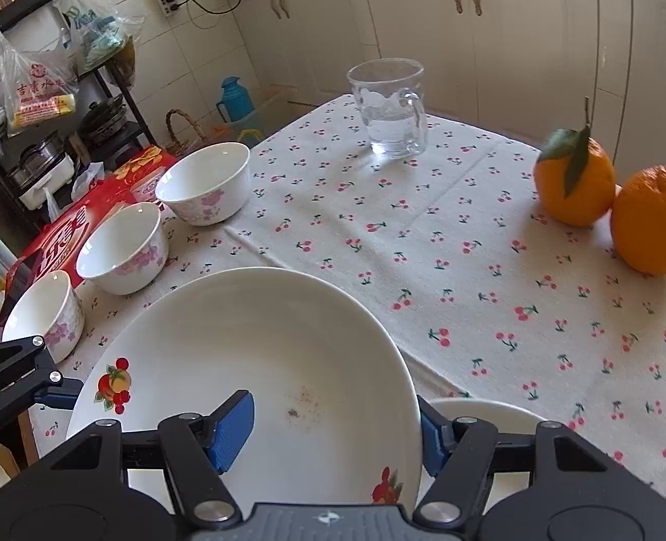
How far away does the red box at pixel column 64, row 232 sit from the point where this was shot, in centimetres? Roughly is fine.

The depth of the red box at pixel column 64, row 232 is 58 centimetres.

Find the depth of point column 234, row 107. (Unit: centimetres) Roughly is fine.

In camera coordinates, point column 234, row 107 has a depth of 158 centimetres.

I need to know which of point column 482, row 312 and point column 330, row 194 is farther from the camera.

Given point column 482, row 312 and point column 330, row 194, the farther one from the lens is point column 330, row 194.

